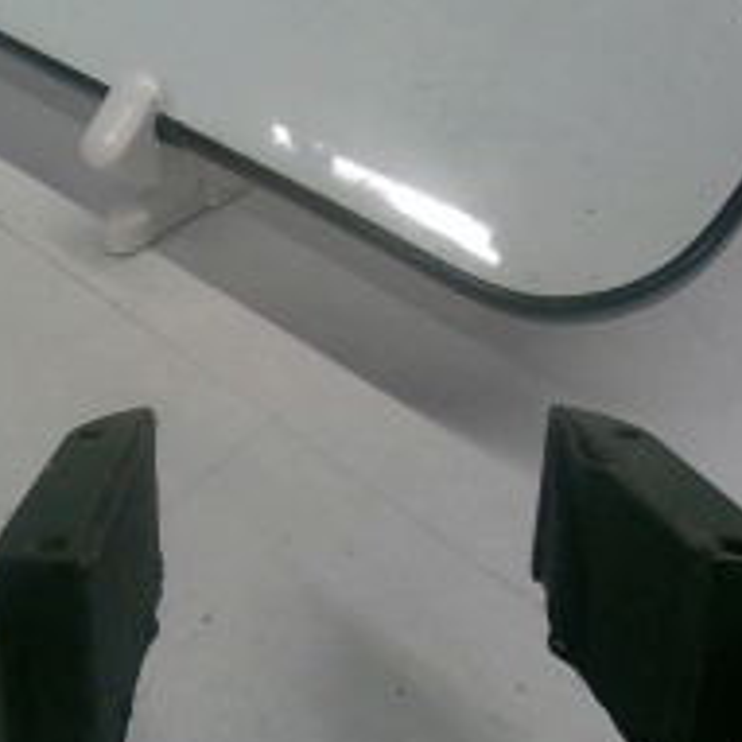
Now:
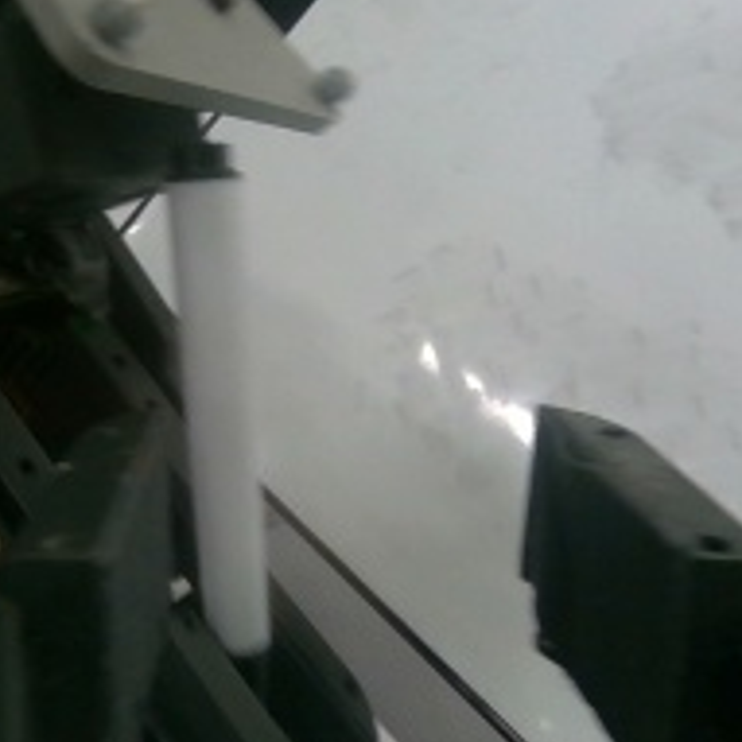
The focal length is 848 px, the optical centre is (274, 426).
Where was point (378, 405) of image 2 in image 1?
out of view
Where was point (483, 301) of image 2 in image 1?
out of view
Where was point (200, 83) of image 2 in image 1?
out of view
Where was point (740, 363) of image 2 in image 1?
out of view
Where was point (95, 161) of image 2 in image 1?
out of view
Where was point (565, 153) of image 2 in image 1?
out of view
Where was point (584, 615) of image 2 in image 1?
on the gripper
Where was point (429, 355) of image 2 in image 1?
out of view
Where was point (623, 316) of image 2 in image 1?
out of view
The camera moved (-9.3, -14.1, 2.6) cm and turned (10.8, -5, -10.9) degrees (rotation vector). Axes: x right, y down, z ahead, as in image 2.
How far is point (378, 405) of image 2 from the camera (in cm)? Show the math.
In image 1: out of view, so can't triangulate
Depth ~ 24.9 cm
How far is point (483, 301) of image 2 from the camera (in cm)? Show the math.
In image 1: out of view, so can't triangulate
Depth ~ 24.5 cm
